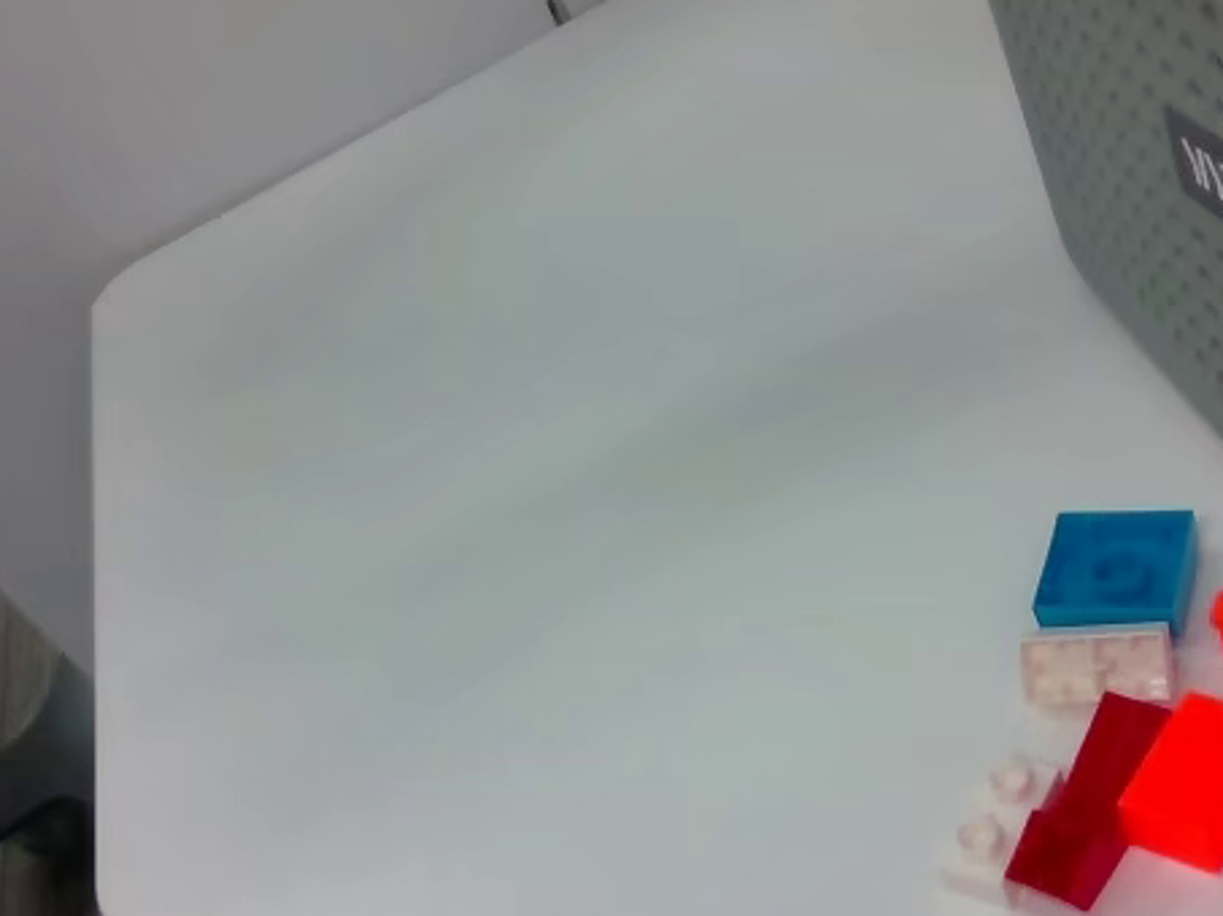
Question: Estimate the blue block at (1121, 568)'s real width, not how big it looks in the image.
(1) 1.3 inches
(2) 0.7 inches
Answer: (1) 1.3 inches

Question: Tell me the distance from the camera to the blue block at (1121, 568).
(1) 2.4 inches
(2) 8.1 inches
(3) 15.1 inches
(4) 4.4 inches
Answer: (3) 15.1 inches

